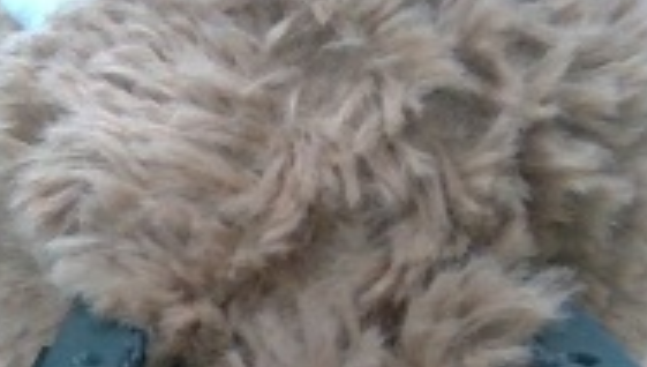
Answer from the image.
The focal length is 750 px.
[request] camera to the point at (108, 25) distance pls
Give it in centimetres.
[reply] 9.2 centimeters
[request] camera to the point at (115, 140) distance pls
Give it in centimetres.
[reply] 8.3 centimeters
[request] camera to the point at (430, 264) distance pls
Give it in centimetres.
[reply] 8.3 centimeters
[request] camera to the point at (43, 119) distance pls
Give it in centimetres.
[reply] 9.0 centimeters
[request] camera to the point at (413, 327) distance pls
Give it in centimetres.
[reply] 8.1 centimeters
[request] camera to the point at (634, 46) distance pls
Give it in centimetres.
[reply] 9.2 centimeters
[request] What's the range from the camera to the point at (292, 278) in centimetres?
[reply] 8.2 centimeters
